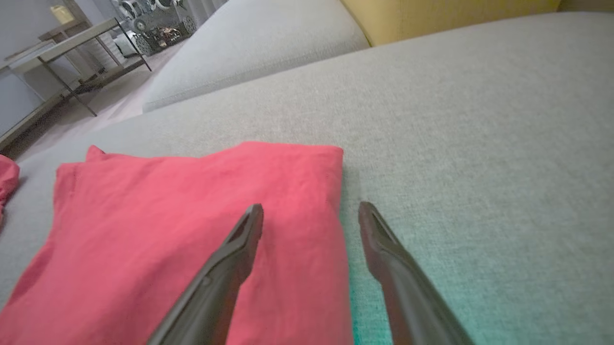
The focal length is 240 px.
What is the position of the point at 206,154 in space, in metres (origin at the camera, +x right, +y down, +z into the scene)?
(-0.093, -0.035, 0.218)

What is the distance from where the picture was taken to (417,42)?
29.1 centimetres

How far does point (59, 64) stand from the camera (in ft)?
6.523

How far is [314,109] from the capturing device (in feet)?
0.729

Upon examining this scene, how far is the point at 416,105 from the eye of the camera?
19.1cm

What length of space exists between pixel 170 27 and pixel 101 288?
345.7cm

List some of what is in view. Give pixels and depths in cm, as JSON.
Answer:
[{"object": "red garment", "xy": [168, 220], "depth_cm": 11.9}]

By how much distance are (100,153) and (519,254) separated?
11.53 inches

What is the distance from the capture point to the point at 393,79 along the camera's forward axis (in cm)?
22.8

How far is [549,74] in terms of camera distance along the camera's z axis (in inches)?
7.24

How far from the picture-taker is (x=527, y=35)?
0.786 ft

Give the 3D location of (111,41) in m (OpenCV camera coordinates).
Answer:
(-2.241, -1.721, 2.596)

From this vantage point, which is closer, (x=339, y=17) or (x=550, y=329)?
(x=550, y=329)

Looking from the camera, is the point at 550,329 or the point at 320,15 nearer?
the point at 550,329

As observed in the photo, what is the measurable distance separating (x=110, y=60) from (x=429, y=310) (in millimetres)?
3681

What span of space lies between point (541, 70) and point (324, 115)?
0.614ft

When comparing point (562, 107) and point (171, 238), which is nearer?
point (171, 238)

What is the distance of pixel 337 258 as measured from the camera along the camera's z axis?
0.106m
